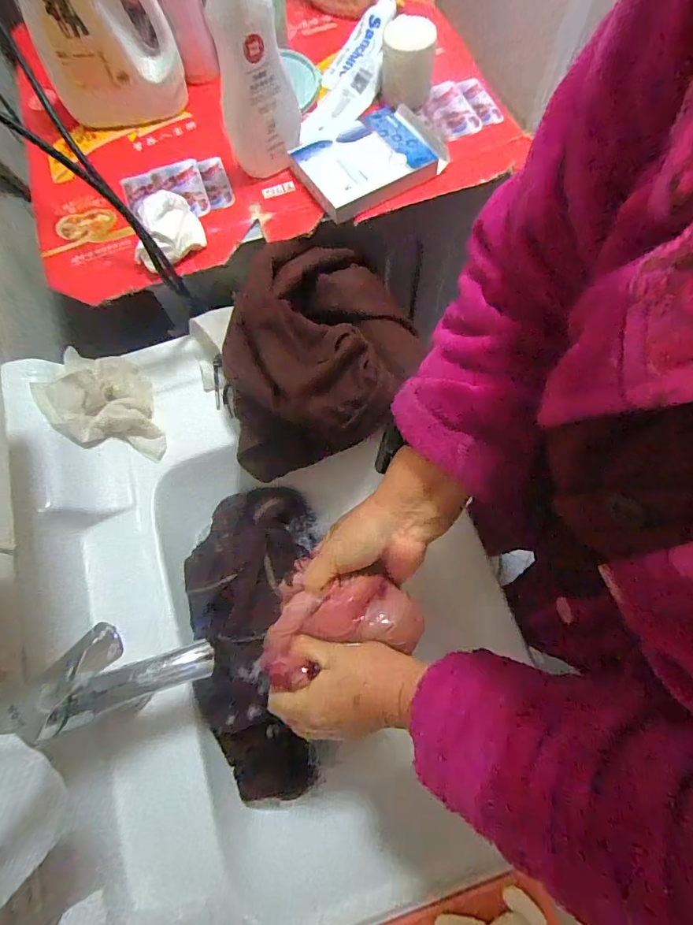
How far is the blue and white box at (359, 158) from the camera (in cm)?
56.8
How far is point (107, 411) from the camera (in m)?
0.518
